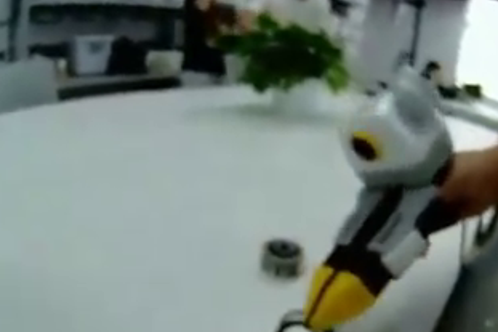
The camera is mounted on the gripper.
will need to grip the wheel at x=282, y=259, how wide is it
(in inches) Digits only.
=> 1.6
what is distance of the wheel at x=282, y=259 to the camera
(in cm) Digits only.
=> 31.9
